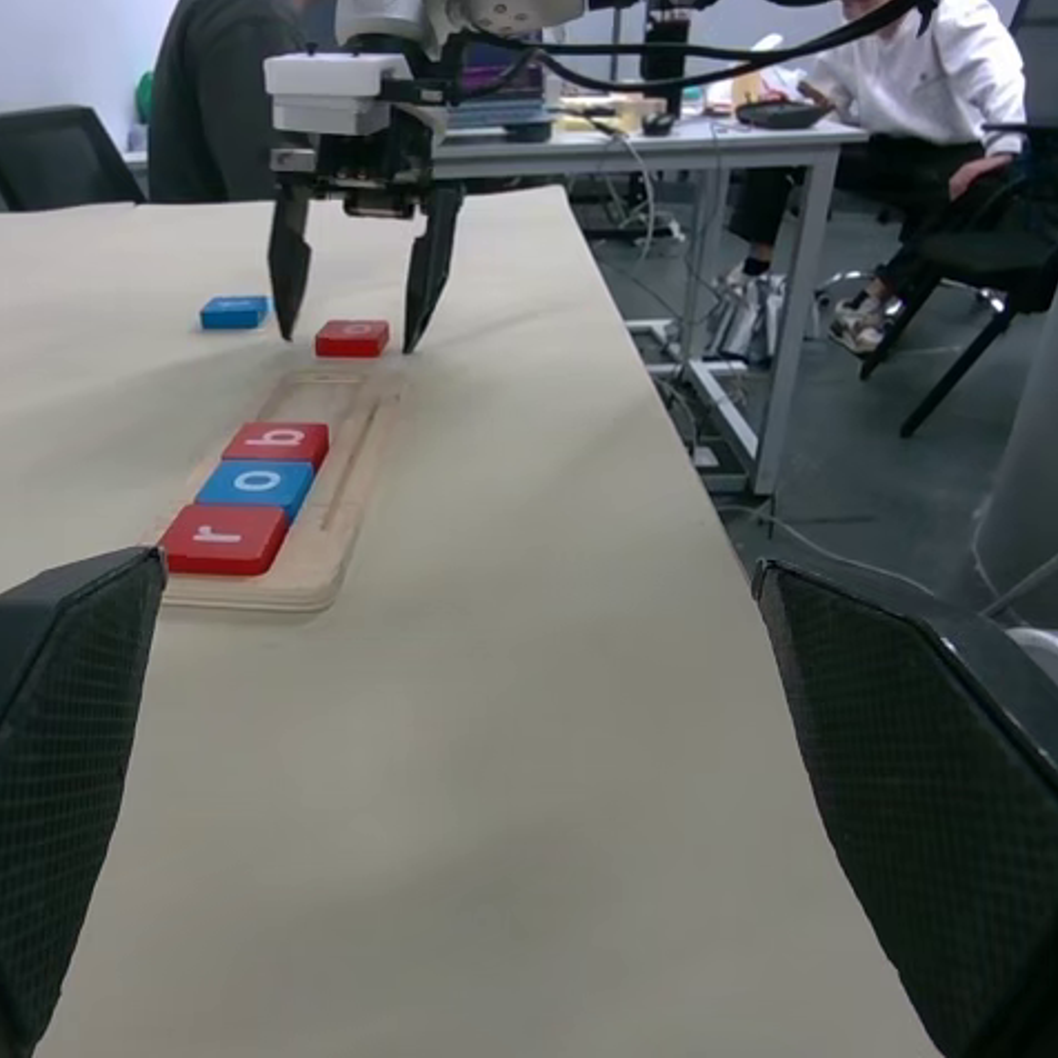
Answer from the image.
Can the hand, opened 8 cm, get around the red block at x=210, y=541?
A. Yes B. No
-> A. Yes
